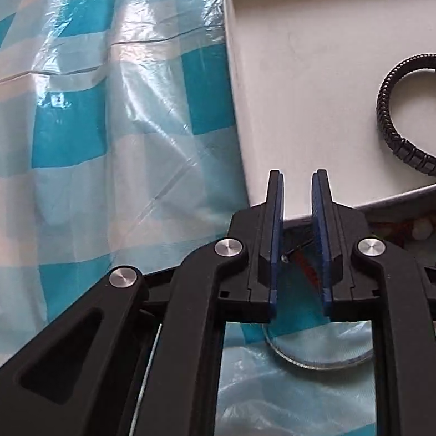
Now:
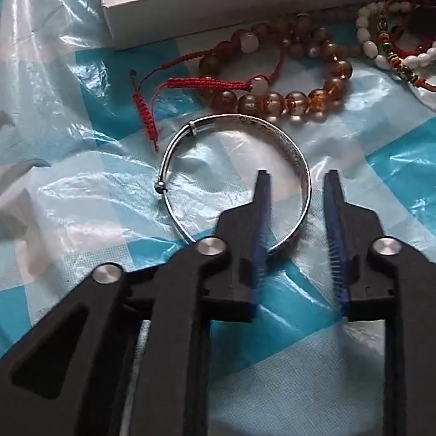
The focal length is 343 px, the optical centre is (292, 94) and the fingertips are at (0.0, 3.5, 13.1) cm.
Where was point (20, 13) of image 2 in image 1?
[136, 173]
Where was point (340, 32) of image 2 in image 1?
out of view
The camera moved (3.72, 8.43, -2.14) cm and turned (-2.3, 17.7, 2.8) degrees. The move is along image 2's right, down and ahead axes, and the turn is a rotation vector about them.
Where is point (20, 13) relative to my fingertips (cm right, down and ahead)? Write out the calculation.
In image 1: (136, 173)
Lens distortion: too large to triangulate
Estimated depth ≈ 14.9 cm
Right of the camera ≈ -16.0 cm
Down from the camera ≈ -4.8 cm
Offset = (right, down, depth) − fingertips = (-16.0, -4.8, 14.9) − (0.0, 3.5, 13.1) = (-16.0, -8.3, 1.8) cm
If I closed now, would that point be between the fingertips? no
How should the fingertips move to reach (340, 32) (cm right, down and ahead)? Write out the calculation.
In image 1: out of view, so can't triangulate
Estimated depth ≈ 20.1 cm
Right of the camera = (x − centre x) × depth ÷ focal length = (340 − 292) × 20.1 ÷ 343 = 2.8 cm
Down from the camera = (y − centre y) × depth ÷ focal length = (32 − 94) × 20.1 ÷ 343 = -3.6 cm
Offset = (right, down, depth) − fingertips = (2.8, -3.6, 20.1) − (0.0, 3.5, 13.1) = (2.8, -7.1, 7.0) cm
If I closed now, would that point be between the fingertips? no
